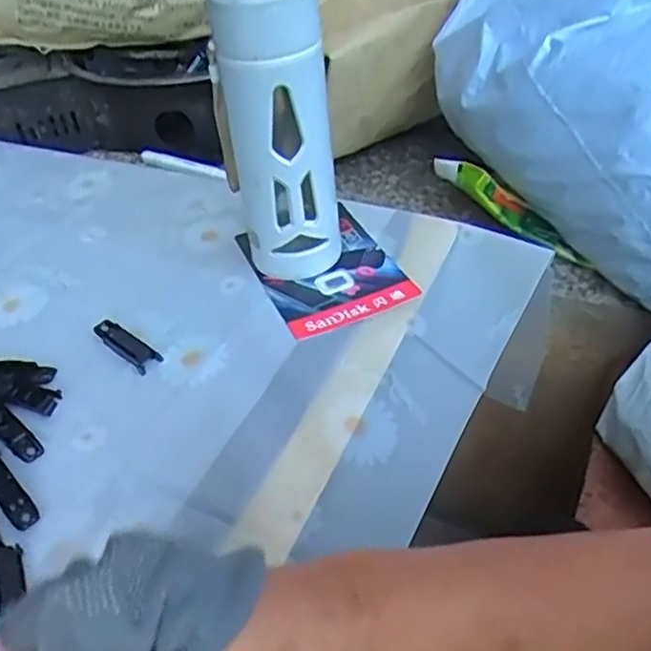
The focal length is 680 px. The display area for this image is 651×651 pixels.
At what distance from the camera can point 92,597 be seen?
0.22m

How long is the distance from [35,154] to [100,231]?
19.7cm

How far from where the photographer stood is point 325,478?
0.39 m

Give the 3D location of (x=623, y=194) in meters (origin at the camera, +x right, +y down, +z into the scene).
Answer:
(0.247, -0.109, 0.567)

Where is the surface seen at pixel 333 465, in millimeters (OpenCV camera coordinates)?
(5, 81, 400)

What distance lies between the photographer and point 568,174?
60.4 centimetres

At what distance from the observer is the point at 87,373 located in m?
0.47

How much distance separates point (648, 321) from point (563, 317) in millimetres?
72

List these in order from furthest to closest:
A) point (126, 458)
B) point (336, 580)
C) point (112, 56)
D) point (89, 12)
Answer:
point (112, 56), point (89, 12), point (126, 458), point (336, 580)

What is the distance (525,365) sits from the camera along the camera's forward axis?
66.9 cm

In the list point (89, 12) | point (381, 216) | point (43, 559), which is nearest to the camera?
point (43, 559)

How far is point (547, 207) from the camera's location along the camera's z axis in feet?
2.16

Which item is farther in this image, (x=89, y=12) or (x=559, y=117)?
(x=89, y=12)

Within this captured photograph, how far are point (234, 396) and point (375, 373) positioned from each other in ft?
0.30

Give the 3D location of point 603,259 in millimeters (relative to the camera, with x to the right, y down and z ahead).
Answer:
(251, -60, 619)

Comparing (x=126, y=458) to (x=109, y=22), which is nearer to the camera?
(x=126, y=458)

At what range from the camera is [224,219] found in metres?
0.59

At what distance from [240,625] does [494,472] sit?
56.9 centimetres

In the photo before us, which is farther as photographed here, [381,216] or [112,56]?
[112,56]

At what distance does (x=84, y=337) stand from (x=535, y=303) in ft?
1.33

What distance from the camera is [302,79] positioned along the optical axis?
1.429ft

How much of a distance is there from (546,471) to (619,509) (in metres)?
0.20

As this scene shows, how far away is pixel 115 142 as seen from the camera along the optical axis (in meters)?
0.91
